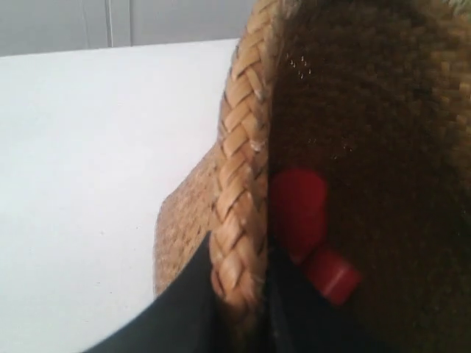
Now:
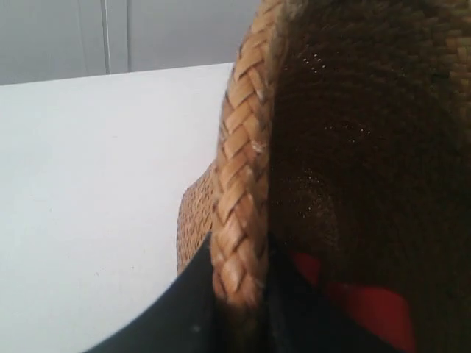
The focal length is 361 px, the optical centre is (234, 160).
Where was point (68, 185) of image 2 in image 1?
[71, 150]
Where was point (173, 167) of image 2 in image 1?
[175, 135]
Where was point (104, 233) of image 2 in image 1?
[108, 196]
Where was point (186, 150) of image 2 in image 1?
[188, 120]
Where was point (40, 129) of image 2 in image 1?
[43, 96]
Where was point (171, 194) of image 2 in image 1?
[174, 161]
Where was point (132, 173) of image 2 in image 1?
[135, 141]
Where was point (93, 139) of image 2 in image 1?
[96, 107]
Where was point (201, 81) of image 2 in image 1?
[203, 54]
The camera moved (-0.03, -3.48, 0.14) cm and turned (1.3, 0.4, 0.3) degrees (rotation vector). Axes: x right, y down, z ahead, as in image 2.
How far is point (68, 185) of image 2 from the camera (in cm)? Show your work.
Same point in image 1: (71, 150)
Lens distortion: small
With the camera's turn undone = (71, 150) rotated by (-1.3, -0.4, -0.3) degrees = (68, 159)
Shift in y = 159 − 185 = -26 px
Pixels from centre = 159 − 160 = -1 px
Depth = (focal length × move down − pixels from centre × move ahead) / shift = (361 × (-3.48) − (-1) × 0.14) / (-26) = (-1256.28 − (-0.14)) / (-26) = -1256.14 / (-26) = 48.3 cm
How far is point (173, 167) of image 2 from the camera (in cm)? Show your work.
Same point in image 1: (175, 135)
Lens distortion: small
With the camera's turn undone = (175, 135) rotated by (-1.3, -0.4, -0.3) degrees = (172, 144)
Shift in y = 144 − 167 = -23 px
Pixels from centre = 144 − 160 = -16 px
Depth = (focal length × move down − pixels from centre × move ahead) / shift = (361 × (-3.48) − (-16) × 0.14) / (-23) = (-1256.28 − (-2.24)) / (-23) = -1254.04 / (-23) = 54.5 cm
